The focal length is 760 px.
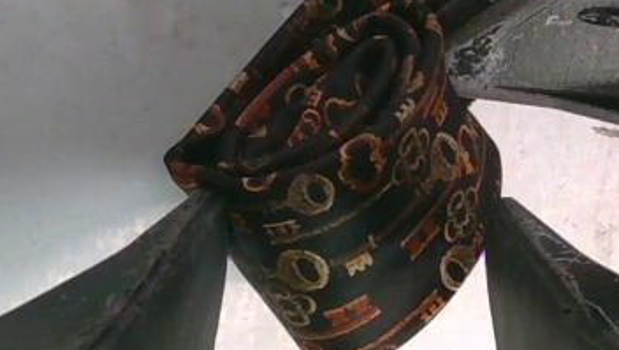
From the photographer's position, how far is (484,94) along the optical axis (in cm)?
16.1

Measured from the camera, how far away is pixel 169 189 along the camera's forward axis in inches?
6.31

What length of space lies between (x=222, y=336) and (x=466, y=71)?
8.2 cm

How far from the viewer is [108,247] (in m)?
0.16

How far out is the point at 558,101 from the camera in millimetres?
162

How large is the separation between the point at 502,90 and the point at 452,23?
0.72 inches

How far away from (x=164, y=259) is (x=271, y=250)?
0.110 ft

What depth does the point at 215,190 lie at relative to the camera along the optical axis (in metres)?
0.14

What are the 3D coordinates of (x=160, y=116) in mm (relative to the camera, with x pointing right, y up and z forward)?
(-30, 12, 155)

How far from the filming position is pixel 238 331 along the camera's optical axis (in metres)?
0.18

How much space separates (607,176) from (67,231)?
17.6 centimetres

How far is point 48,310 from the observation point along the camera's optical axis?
93mm

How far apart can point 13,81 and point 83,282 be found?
0.05 metres

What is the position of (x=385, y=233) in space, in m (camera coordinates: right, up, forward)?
(0.014, -0.010, 0.139)

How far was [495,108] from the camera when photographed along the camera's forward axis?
0.21 m

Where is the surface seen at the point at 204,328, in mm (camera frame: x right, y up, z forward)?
(-17, -25, 130)

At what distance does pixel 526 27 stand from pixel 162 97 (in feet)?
0.25

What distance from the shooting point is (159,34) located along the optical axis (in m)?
0.15
